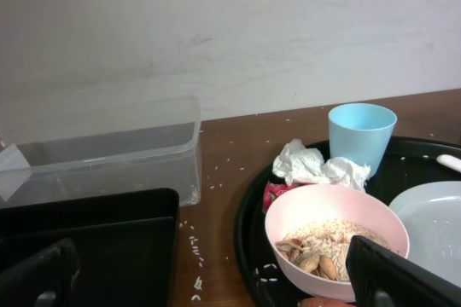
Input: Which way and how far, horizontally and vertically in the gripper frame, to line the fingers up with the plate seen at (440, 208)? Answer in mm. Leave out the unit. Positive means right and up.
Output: (252, -117)
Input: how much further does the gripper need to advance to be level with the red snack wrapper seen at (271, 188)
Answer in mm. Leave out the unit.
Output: 235
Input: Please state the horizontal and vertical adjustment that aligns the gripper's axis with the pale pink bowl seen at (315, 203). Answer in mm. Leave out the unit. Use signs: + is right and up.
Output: (109, -108)
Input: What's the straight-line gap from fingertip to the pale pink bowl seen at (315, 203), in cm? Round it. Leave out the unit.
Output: 23
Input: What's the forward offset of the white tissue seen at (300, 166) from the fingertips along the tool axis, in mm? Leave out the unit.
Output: 263
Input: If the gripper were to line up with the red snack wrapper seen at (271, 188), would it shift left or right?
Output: right
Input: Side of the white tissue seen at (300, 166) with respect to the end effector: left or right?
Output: right
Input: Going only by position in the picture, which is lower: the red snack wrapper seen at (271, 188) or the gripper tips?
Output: the gripper tips
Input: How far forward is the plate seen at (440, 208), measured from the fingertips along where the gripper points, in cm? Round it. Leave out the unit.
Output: 18
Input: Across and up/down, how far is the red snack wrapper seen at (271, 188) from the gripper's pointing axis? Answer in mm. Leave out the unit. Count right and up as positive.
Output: (73, -127)
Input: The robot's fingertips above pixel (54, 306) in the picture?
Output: yes
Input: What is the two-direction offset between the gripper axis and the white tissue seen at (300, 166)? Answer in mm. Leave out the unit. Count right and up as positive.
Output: (117, -110)
